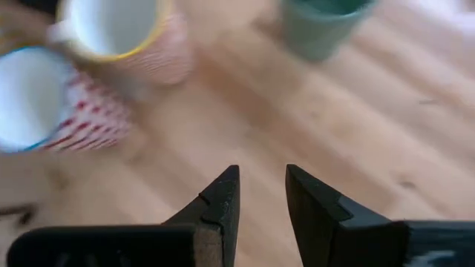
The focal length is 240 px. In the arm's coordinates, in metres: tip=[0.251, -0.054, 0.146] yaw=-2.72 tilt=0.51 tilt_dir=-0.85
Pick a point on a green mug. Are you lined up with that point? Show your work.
Green mug: at (320, 21)
Where the gripper would land: (276, 169)
Gap right in the image ≈ 0.038 m
Gap up in the image ≈ 0.111 m
Image right, in the arm's axes = (cos(yaw), sin(yaw)) = (cos(-2.72), sin(-2.72)) = (-0.912, -0.409)
Image up, in the arm's axes = (-sin(yaw), cos(yaw)) = (0.409, -0.912)
Move = gap right × image right + gap up × image up = 0.038 × (-0.912, -0.409) + 0.111 × (0.409, -0.912) = (0.011, -0.117) m
Goal = tip + move = (0.251, -0.054) + (0.011, -0.117) = (0.262, -0.171) m
Length of the move = √(0.011² + (-0.117)²) = 0.118 m
Lined up (within 0.02 m)? 0.118 ≥ 0.02, so no
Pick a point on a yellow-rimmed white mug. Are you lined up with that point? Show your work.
Yellow-rimmed white mug: at (128, 33)
Where the gripper would land: (276, 169)
Gap right in the image ≈ -0.128 m
Gap up in the image ≈ 0.123 m
Image right, in the arm's axes = (cos(yaw), sin(yaw)) = (cos(-2.72), sin(-2.72)) = (-0.912, -0.409)
Image up, in the arm's axes = (-sin(yaw), cos(yaw)) = (0.409, -0.912)
Move = gap right × image right + gap up × image up = -0.128 × (-0.912, -0.409) + 0.123 × (0.409, -0.912) = (0.167, -0.060) m
Goal = tip + move = (0.251, -0.054) + (0.167, -0.060) = (0.418, -0.114) m
Length of the move = √(0.167² + (-0.060)²) = 0.177 m
Lined up (within 0.02 m)? 0.177 ≥ 0.02, so no
